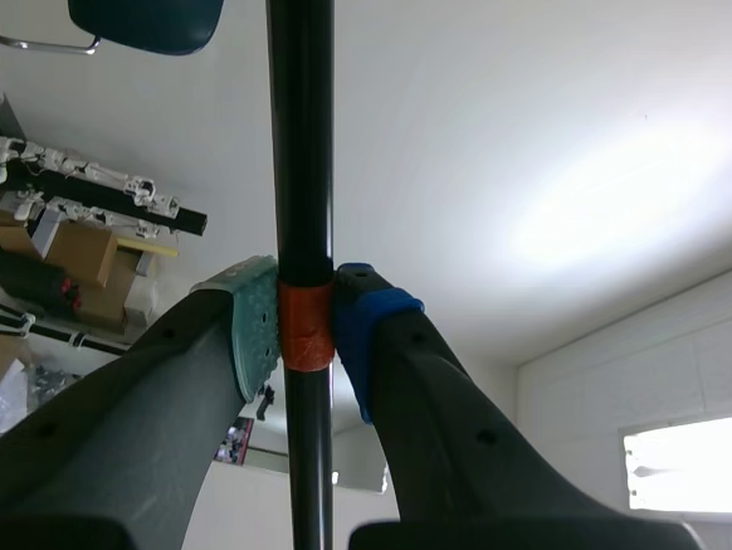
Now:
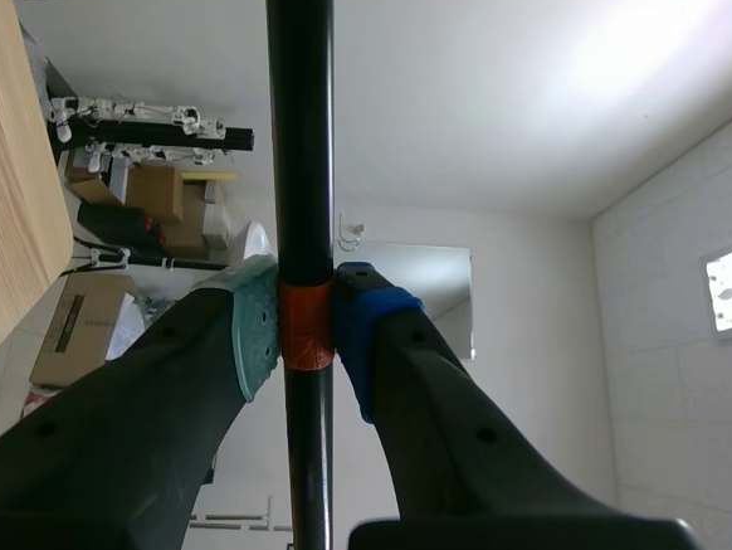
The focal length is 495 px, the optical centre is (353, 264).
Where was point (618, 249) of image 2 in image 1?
[540, 402]
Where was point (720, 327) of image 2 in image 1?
[632, 505]
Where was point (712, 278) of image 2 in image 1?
[628, 452]
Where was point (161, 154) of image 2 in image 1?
[102, 217]
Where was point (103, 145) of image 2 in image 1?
[39, 194]
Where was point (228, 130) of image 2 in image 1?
[181, 210]
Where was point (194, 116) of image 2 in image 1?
[149, 189]
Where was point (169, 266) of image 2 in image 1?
[77, 344]
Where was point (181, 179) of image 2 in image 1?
[116, 244]
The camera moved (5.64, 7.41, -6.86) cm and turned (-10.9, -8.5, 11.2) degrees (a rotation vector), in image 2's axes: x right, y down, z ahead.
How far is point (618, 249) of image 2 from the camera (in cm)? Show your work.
Same point in image 1: (540, 402)
Lens distortion: small
Corrected for the turn = (540, 402) rotated by (10.9, 8.5, -11.2) degrees = (638, 264)
Shift in x = 638 - 618 = 20 px
Pixels from centre = 638 - 353 = 285 px
Depth = (focal length * move right - pixels from centre * move ahead) / shift = (495 * 5.64 - 285 * (-6.86)) / 20 = (2791.8 - (-1955.1)) / 20 = 4746.9 / 20 = 237.3 cm
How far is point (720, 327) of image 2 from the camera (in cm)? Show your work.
Same point in image 1: (632, 505)
Lens distortion: small
Corrected for the turn = (632, 505) rotated by (10.9, 8.5, -11.2) degrees = (751, 350)
Shift in x = 751 - 720 = 31 px
Pixels from centre = 751 - 353 = 398 px
Depth = (focal length * move right - pixels from centre * move ahead) / shift = (495 * 5.64 - 398 * (-6.86)) / 31 = (2791.8 - (-2730.28)) / 31 = 5522.08 / 31 = 178.1 cm
